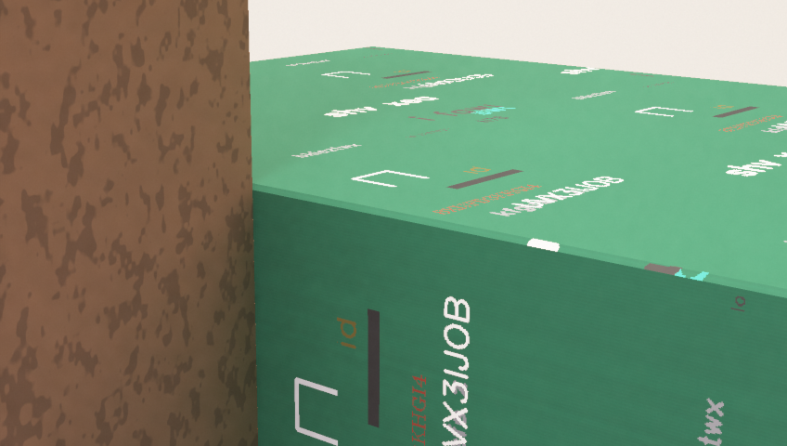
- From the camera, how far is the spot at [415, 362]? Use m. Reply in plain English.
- Maybe 0.184 m.
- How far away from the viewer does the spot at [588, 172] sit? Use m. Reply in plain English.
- Maybe 0.209 m.
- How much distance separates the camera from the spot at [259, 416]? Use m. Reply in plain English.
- Its depth is about 0.208 m.
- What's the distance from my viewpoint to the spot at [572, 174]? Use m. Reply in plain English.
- Somewhere near 0.208 m.
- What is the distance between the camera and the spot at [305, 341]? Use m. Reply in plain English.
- About 0.198 m.
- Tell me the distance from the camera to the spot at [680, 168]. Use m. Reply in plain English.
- 0.212 m.
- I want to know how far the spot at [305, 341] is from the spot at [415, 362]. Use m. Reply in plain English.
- About 0.021 m apart.
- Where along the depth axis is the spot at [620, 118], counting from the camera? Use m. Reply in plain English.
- Roughly 0.261 m.
